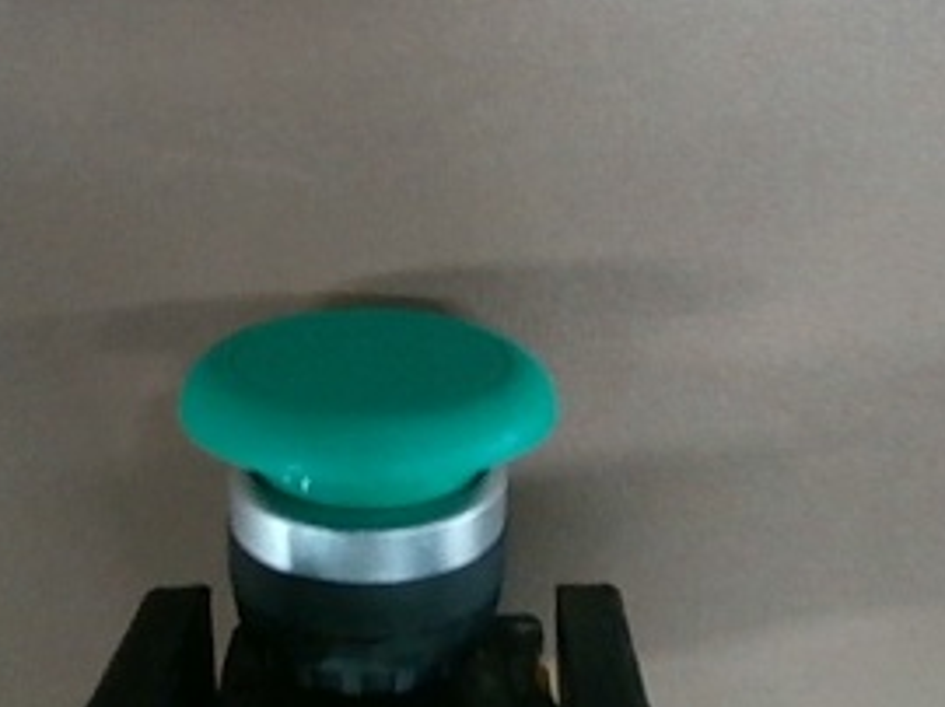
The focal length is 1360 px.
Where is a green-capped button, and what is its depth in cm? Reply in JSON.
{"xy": [372, 411], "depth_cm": 13.2}
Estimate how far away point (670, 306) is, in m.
0.156
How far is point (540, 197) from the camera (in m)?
0.152
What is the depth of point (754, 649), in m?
0.171
